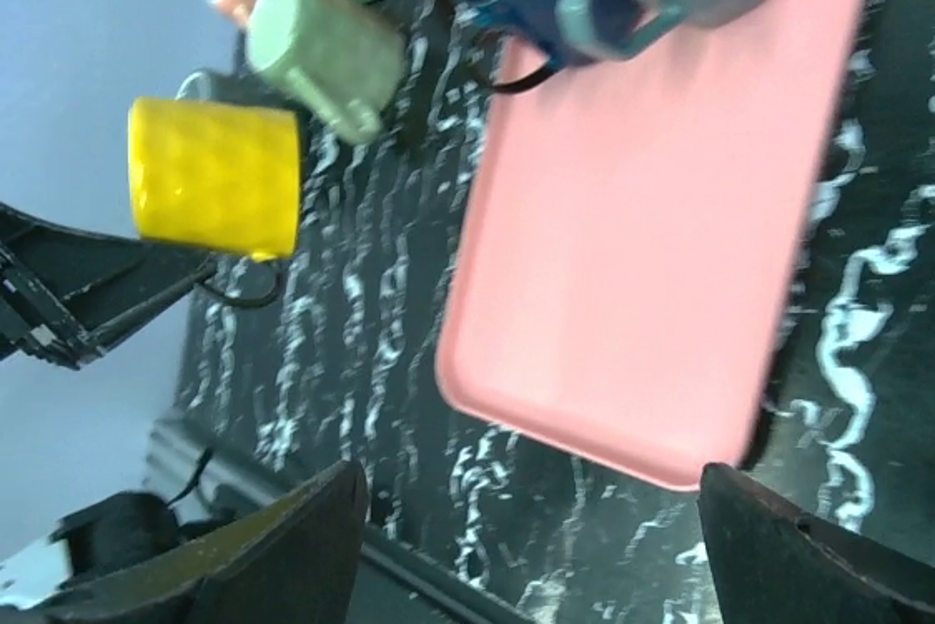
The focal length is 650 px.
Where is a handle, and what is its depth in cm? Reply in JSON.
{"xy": [578, 29], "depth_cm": 27.8}
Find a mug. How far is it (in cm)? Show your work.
Position in the image: (217, 183)
Edges: (206, 247), (219, 104)
Span in pixels = sqrt((219 - 206)**2 + (247 - 104)**2) = 144 px
Physical span ~ 7.9 cm
Distance = focal length * physical span / span in pixels = 650 * 7.9 / 144 = 35.7 cm
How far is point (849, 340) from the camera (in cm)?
28.3
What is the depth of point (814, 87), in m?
0.299
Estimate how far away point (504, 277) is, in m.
0.418
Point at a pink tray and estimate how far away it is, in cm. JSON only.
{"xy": [641, 200], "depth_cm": 35.6}
